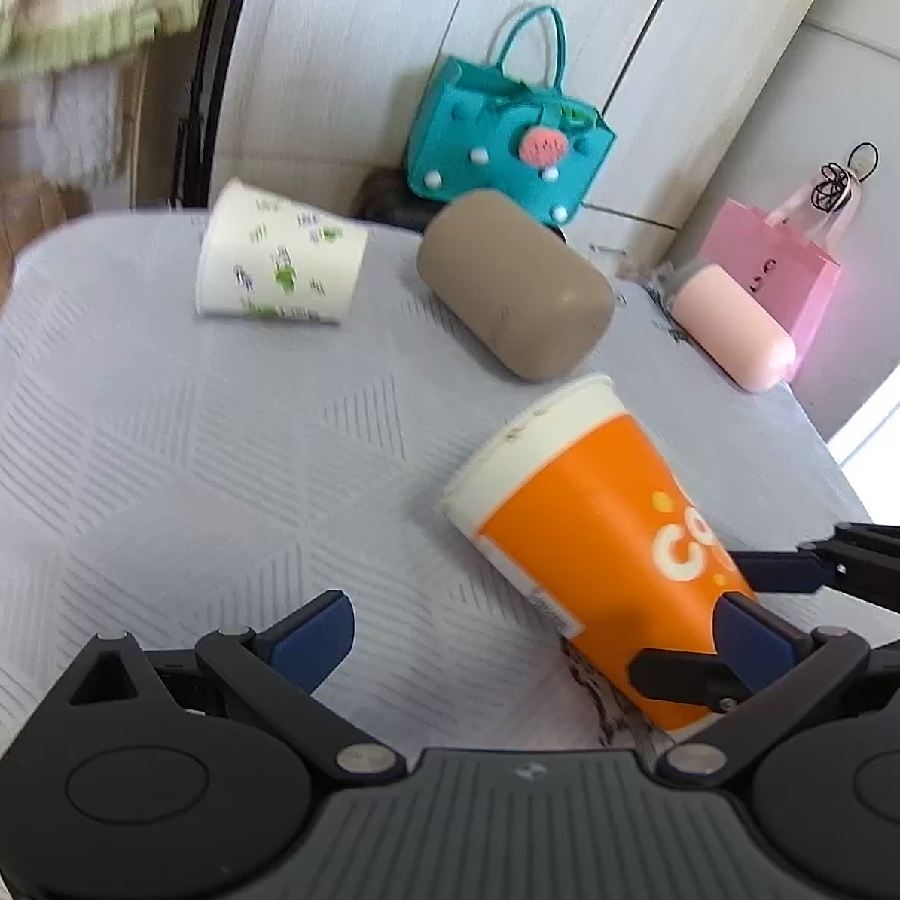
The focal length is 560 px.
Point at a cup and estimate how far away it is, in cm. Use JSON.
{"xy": [596, 543], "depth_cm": 18.7}
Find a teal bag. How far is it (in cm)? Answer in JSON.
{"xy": [512, 151], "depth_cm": 76.4}
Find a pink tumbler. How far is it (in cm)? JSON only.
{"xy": [734, 331], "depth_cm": 42.0}
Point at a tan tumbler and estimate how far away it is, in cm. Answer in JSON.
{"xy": [520, 294], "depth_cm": 28.8}
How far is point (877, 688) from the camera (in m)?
0.08
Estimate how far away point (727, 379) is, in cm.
44.0
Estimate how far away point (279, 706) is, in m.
0.07
